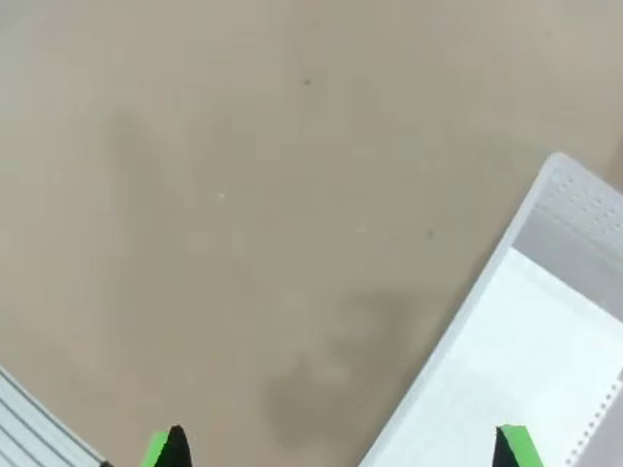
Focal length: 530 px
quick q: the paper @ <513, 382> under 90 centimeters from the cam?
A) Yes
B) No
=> A
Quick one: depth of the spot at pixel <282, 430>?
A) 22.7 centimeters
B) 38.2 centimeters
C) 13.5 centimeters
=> B
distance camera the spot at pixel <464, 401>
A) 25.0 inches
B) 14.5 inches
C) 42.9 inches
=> B
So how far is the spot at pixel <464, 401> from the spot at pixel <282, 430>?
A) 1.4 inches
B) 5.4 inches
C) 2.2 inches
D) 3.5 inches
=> B
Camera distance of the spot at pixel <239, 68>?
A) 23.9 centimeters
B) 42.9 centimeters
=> B
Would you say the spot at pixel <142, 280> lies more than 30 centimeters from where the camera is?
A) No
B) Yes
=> B
